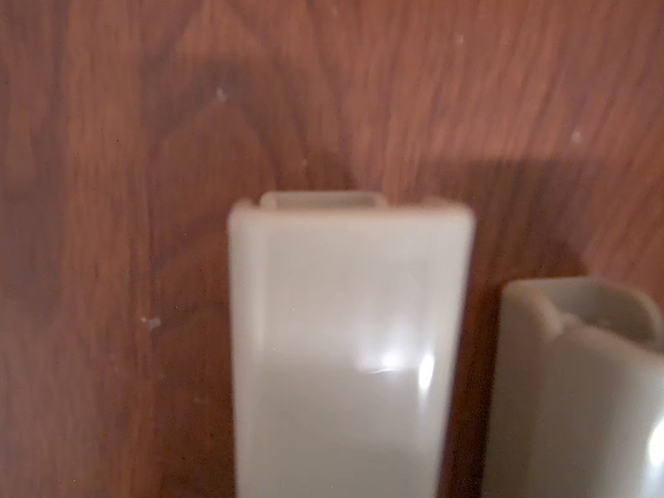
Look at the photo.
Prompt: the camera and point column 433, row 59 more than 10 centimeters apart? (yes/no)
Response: no

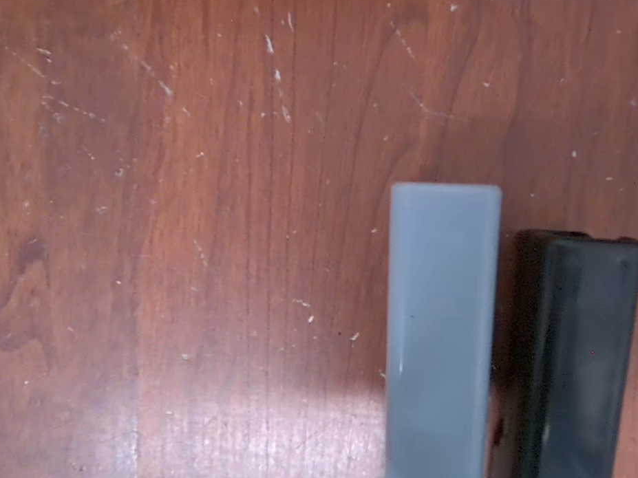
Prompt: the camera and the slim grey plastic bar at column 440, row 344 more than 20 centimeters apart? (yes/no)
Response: no

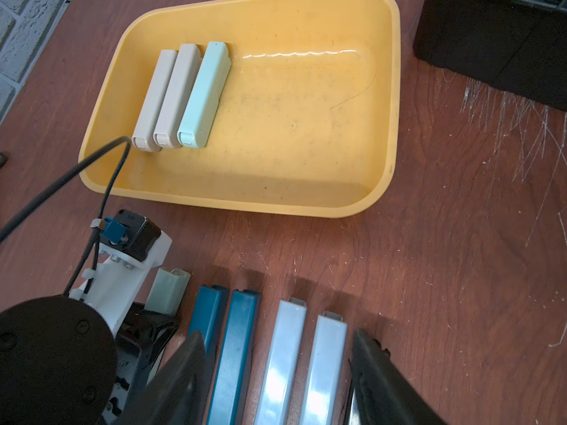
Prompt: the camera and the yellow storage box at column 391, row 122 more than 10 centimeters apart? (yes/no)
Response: yes

